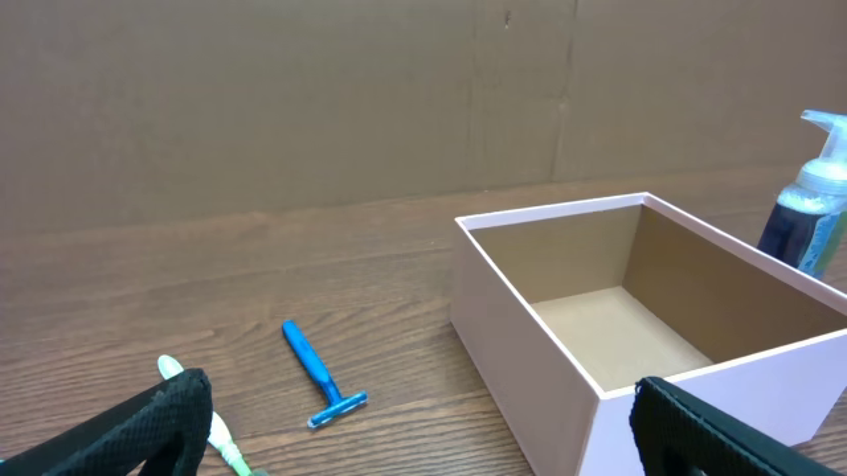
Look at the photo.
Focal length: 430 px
Tell me how to nudge the arm so it's aiming right at the toothbrush seen at 221,442. No need to be exact. Use a full sentence.
In the wrist camera view, aligning the jaws with the toothbrush seen at 221,442 takes a move of 13 cm to the left and 16 cm down.
How far laterally do the gripper fingers have to travel to be aligned with the translucent bottle seen at 803,229? No need to be exact. Use a full sentence.
For the fingers to line up with the translucent bottle seen at 803,229, the hand should shift 34 cm to the right.
Sideways move to line up with the box seen at 613,292, please. No need to be exact. Use a full sentence.
The lateral move that lines the hand up with the box seen at 613,292 is 19 cm to the right.
To grab the blue razor seen at 342,405, do I steer left or right? Use a full sentence.
Horizontally, the blue razor seen at 342,405 is offset from the gripper to the left.
how far in front of the tool tip is the blue razor seen at 342,405, along the approach
No need to be exact. Use a full sentence.
Along the tool axis, the blue razor seen at 342,405 sits beyond the tool tip by 14 cm.
